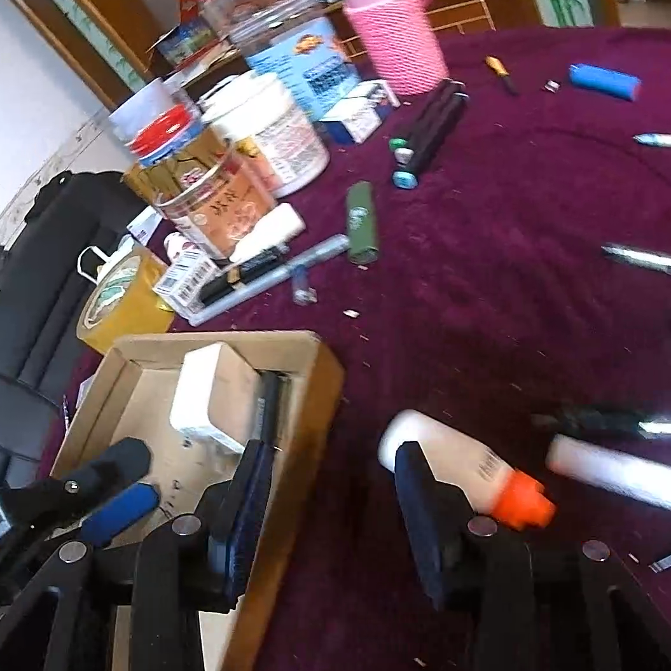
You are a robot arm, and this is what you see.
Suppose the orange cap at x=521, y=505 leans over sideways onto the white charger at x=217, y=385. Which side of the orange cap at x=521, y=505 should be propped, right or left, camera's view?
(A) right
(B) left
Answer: (B)
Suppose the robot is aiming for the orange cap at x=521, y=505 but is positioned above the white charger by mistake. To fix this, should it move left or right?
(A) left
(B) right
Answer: (B)
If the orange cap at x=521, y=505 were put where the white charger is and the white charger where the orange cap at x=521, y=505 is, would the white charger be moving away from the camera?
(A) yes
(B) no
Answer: (B)
